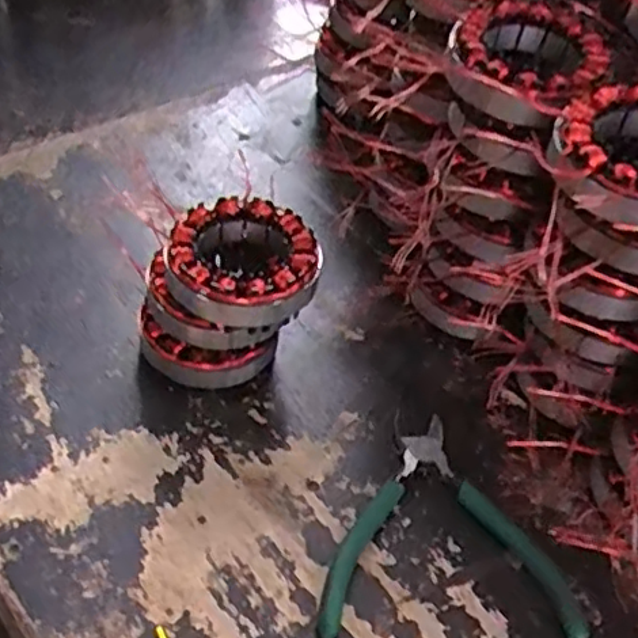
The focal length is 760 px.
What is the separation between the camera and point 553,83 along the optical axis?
40.4cm

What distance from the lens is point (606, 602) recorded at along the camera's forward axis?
15.78 inches

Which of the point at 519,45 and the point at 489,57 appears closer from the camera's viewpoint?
the point at 489,57

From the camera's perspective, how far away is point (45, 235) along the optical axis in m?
0.549

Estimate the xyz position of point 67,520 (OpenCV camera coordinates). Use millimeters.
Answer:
(-134, 107, 398)

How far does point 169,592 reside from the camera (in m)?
0.377

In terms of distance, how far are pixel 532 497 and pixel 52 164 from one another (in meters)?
0.439

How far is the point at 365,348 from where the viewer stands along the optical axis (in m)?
0.516

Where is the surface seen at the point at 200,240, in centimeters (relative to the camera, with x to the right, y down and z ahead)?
(-6.8, -4.5, 43.8)

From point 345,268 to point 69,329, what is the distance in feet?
0.658

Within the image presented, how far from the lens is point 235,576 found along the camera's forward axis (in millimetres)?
388

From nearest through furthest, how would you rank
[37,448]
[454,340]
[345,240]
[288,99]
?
[37,448]
[454,340]
[345,240]
[288,99]

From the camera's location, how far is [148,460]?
428 millimetres

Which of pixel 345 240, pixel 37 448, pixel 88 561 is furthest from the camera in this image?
pixel 345 240

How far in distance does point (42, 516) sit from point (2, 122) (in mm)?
371

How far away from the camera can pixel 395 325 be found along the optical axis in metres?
0.524

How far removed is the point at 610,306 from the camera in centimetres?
40.9

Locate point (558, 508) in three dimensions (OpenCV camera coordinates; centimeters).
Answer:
(13.8, 10.9, 44.3)

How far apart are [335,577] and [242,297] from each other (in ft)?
0.502

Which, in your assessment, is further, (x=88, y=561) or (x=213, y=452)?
(x=213, y=452)

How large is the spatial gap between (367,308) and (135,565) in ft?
0.788

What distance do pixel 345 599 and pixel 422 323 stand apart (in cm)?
20.6

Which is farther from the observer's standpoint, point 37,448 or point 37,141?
point 37,141
